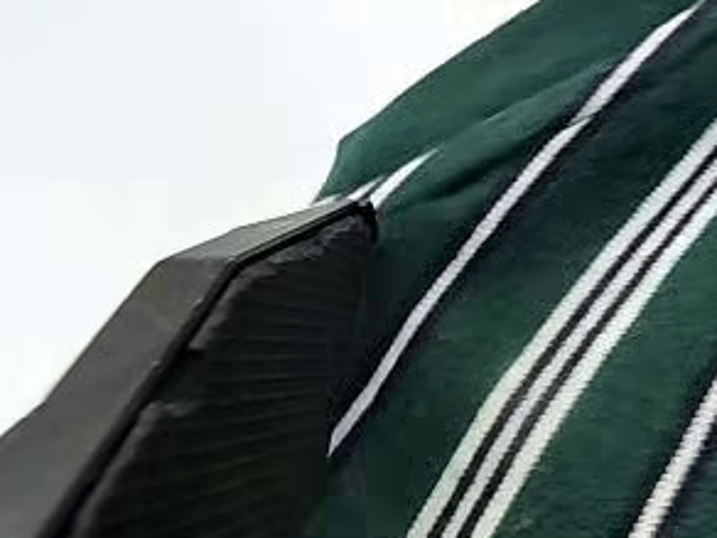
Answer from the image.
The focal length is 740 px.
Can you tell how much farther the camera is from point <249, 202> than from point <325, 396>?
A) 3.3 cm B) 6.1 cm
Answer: B)
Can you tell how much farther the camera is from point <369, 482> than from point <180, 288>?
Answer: 2.5 cm
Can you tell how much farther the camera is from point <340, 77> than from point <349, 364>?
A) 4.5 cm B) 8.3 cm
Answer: A)
